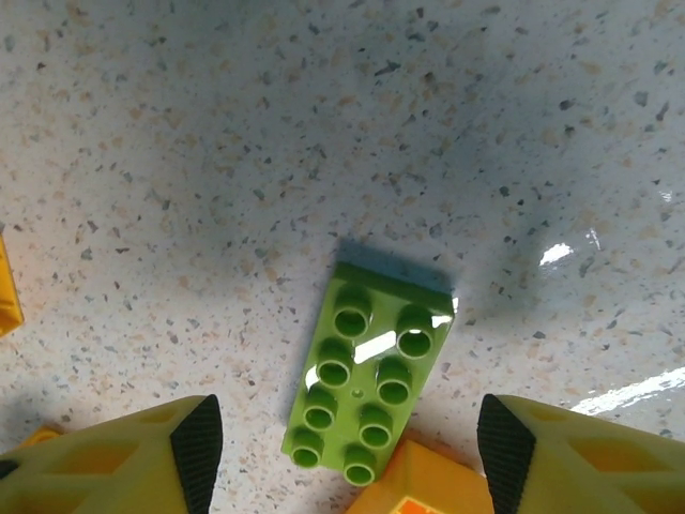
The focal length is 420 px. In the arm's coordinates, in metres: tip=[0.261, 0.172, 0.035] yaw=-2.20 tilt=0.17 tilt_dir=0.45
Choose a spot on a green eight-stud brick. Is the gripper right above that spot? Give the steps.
Green eight-stud brick: pixel (369, 376)
Going straight down, the gripper lands at: (360, 369)
Offset right in the image ≈ 0.002 m
Offset up in the image ≈ -0.002 m
Image right, in the arm's axes = (cos(yaw), sin(yaw)) = (cos(-2.20), sin(-2.20)) = (-0.589, -0.808)
Image up, in the arm's axes = (-sin(yaw), cos(yaw)) = (0.808, -0.589)
Move = offset right × image right + offset up × image up = 0.002 × (-0.589, -0.808) + (-0.002) × (0.808, -0.589) = (-0.003, 0.000) m
Target = tip + move = (0.261, 0.172) + (-0.003, 0.000) = (0.258, 0.172) m
Distance to move = √((-0.003)² + 0.000²) = 0.003 m
Lined up (within 0.02 m)? 0.003 < 0.02, so yes
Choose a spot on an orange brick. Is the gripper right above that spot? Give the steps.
Orange brick: pixel (434, 489)
Going straight down, the gripper lands at: (360, 369)
Offset right in the image ≈ 0.021 m
Offset up in the image ≈ -0.033 m
Image right, in the arm's axes = (cos(yaw), sin(yaw)) = (cos(-2.20), sin(-2.20)) = (-0.589, -0.808)
Image up, in the arm's axes = (-sin(yaw), cos(yaw)) = (0.808, -0.589)
Move = offset right × image right + offset up × image up = 0.021 × (-0.589, -0.808) + (-0.033) × (0.808, -0.589) = (-0.039, 0.002) m
Target = tip + move = (0.261, 0.172) + (-0.039, 0.002) = (0.222, 0.174) m
Distance to move = √((-0.039)² + 0.002²) = 0.039 m
Lined up (within 0.02 m)? 0.039 ≥ 0.02, so no
